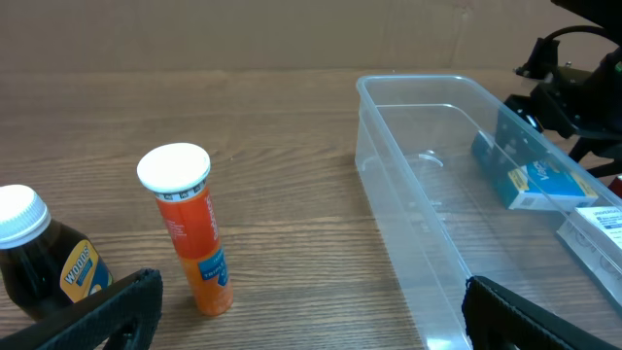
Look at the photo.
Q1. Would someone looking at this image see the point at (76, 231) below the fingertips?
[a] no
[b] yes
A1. [a] no

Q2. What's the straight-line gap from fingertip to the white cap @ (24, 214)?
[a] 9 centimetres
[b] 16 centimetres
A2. [b] 16 centimetres

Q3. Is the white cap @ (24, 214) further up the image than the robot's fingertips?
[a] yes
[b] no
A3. [a] yes

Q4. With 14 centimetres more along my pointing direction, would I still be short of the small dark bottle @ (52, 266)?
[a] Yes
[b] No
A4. [b] No

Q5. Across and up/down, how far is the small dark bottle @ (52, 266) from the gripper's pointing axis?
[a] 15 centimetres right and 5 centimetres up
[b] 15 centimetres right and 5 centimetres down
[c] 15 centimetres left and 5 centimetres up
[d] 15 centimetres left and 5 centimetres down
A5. [d] 15 centimetres left and 5 centimetres down

